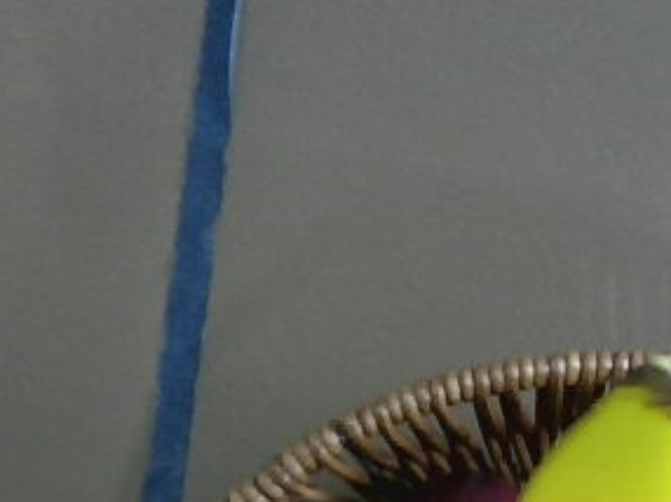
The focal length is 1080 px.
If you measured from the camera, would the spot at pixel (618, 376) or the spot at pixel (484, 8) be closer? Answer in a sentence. Comparing how far the spot at pixel (618, 376) and the spot at pixel (484, 8) are from the camera, the nearer is the spot at pixel (618, 376).
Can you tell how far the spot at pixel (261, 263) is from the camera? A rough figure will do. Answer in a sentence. The camera's distance to the spot at pixel (261, 263) comes out to 270 mm.
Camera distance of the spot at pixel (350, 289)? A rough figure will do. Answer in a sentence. Seen from the camera, the spot at pixel (350, 289) lies at a depth of 269 mm.
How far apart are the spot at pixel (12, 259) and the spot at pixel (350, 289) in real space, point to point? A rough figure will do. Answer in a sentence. The actual distance between the spot at pixel (12, 259) and the spot at pixel (350, 289) is close to 81 mm.
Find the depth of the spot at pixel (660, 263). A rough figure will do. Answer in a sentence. The camera sees the spot at pixel (660, 263) at a depth of 262 mm.
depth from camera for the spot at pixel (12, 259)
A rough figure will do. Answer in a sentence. The camera is separated from the spot at pixel (12, 259) by 275 mm.
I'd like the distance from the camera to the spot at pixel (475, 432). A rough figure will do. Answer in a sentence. The spot at pixel (475, 432) is at a depth of 242 mm.
